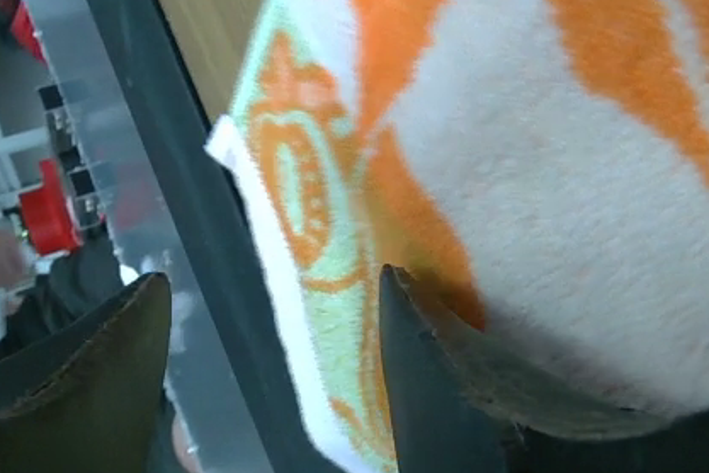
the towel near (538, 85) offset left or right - Right by 42 millimeters.
